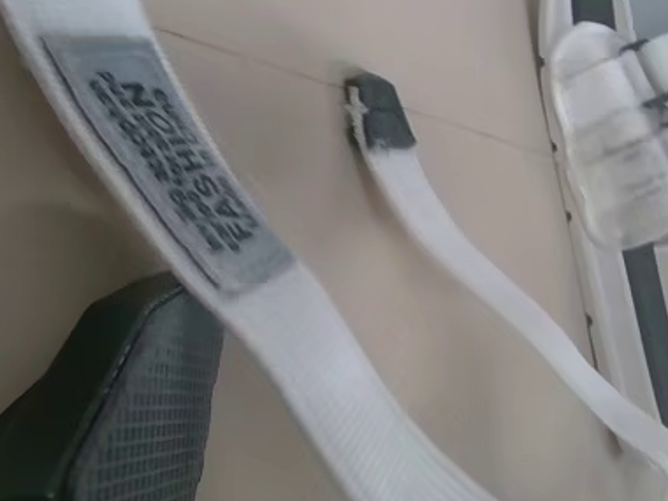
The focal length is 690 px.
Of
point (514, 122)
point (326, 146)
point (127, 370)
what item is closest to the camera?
point (127, 370)

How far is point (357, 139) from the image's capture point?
149 mm

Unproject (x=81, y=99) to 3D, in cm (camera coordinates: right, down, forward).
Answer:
(-2.9, -1.8, 8.5)

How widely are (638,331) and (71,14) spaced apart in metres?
0.310

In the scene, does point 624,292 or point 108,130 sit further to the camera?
point 624,292

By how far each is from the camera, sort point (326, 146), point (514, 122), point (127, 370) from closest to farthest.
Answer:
point (127, 370), point (326, 146), point (514, 122)

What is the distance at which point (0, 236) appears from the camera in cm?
8.2

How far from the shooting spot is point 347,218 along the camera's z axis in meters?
0.141

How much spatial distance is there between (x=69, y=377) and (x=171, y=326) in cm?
1.2

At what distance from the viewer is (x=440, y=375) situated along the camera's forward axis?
154mm

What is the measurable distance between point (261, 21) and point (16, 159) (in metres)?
0.064

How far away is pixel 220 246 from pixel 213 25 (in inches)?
2.08

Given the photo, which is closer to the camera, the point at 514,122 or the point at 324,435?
the point at 324,435

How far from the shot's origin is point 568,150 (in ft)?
0.983

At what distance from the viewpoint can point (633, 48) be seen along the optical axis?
0.297 m

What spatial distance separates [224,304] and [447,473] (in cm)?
4.3

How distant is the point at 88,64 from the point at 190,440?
0.047m

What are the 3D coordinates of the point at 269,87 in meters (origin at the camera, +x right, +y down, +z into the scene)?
(-0.012, -0.030, 0.130)

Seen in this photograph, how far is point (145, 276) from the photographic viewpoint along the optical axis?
8.6 centimetres

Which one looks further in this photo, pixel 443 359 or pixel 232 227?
pixel 443 359

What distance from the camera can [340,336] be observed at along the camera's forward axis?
0.091 meters

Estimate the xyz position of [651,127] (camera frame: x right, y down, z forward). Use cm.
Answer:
(14.0, -5.4, 29.1)

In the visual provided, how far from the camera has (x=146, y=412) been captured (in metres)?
0.072
